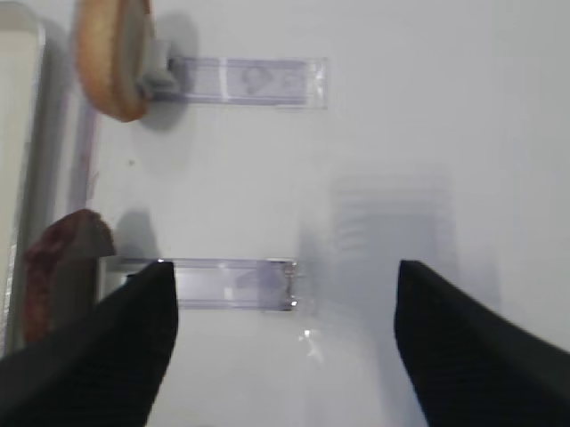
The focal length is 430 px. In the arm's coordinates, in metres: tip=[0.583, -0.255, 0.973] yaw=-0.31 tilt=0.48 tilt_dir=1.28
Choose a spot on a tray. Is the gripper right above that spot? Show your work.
Tray: at (22, 35)
Spot straight below the gripper: (286, 261)
Gap right in the picture ≈ -0.194 m
Gap up in the picture ≈ 0.165 m
Picture right, in the arm's axes = (cos(yaw), sin(yaw)) = (cos(-0.31), sin(-0.31)) = (0.952, -0.305)
Picture up, in the arm's axes = (-sin(yaw), cos(yaw)) = (0.305, 0.952)
Move = gap right × picture right + gap up × picture up = -0.194 × (0.952, -0.305) + 0.165 × (0.305, 0.952) = (-0.134, 0.216) m
Target = tip + move = (0.583, -0.255) + (-0.134, 0.216) = (0.449, -0.039) m
Length of the move = √((-0.134)² + 0.216²) = 0.254 m
Lined up (within 0.02 m)? 0.254 ≥ 0.02, so no
